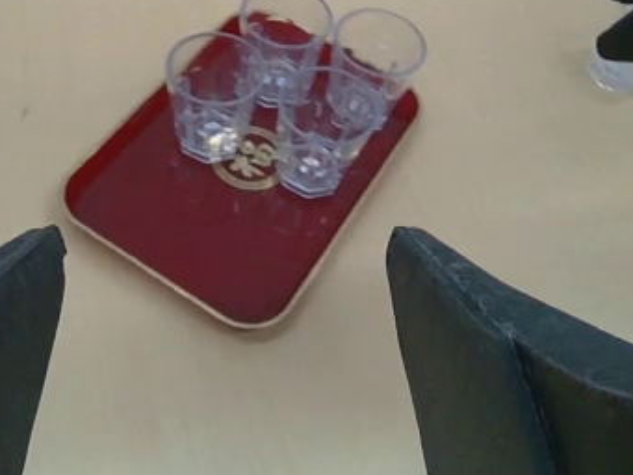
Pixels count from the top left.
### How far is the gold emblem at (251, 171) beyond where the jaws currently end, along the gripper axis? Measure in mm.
230 mm.

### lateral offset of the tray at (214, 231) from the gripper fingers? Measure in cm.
Left 1.9 cm.

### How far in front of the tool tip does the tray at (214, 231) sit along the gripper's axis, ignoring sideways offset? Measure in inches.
7.1 in.

